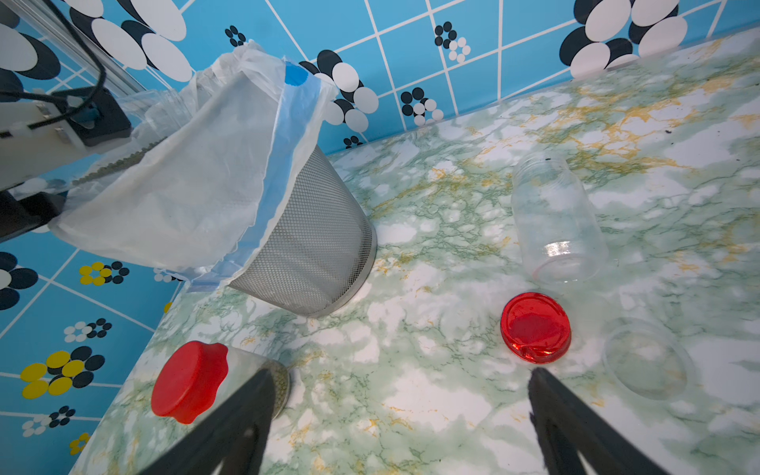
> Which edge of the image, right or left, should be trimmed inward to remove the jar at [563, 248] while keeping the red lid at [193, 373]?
Right.
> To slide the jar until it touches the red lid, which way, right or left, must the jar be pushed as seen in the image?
Left.
